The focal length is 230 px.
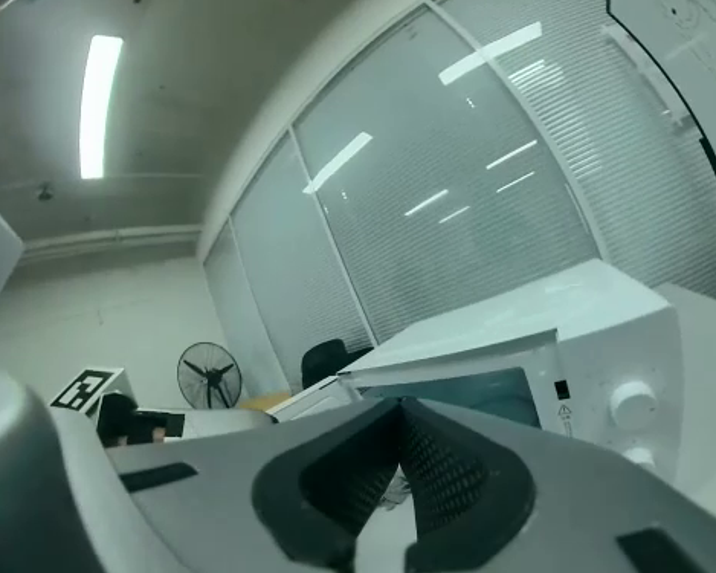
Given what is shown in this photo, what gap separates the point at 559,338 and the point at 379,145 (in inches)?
43.89

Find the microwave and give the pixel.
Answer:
(582, 339)

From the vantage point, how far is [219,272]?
231.5 centimetres

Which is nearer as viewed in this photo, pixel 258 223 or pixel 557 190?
pixel 557 190

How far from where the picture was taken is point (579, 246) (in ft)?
1.870

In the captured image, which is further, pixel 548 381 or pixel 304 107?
pixel 304 107

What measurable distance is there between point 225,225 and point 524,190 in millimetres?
2368

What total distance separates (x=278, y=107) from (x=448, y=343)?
1.872 m

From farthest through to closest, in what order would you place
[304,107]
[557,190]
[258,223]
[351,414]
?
[258,223]
[304,107]
[557,190]
[351,414]

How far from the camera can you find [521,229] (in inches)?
27.21

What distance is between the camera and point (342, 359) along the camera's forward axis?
3.707ft

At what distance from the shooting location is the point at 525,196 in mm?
658

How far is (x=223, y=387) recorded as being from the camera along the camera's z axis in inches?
77.92

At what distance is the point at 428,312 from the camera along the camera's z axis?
0.987 m

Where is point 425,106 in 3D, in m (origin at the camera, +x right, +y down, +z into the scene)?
(0.263, -0.788, 0.820)

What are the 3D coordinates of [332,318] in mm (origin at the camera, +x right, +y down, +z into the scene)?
(-154, 188, 1365)

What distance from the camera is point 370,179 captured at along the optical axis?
3.453 feet

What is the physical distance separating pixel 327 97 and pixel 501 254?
1.288 metres
